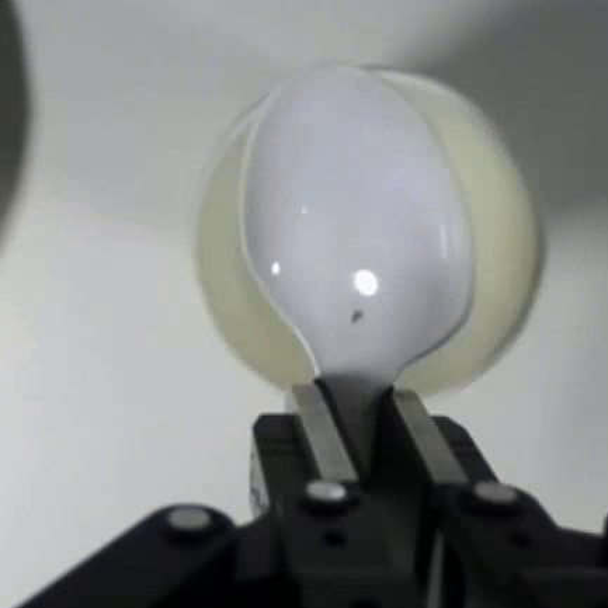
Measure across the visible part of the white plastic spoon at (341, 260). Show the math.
True size ≈ 3.8 cm
Opposite edges: (271, 301), (459, 194)
Size in pixels = √((459 − 271)² + (301 − 194)²) = 216 px
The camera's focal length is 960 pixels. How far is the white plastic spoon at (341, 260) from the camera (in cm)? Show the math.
Distance = focal length × true size / size in pixels = 960 × 3.8 / 216 = 16.9 cm
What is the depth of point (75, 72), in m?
0.304
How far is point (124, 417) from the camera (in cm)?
32.7
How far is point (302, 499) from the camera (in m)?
0.123
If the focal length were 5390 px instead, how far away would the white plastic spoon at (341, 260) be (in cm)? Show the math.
Distance = focal length × true size / size in pixels = 5390 × 3.8 / 216 = 94.8 cm
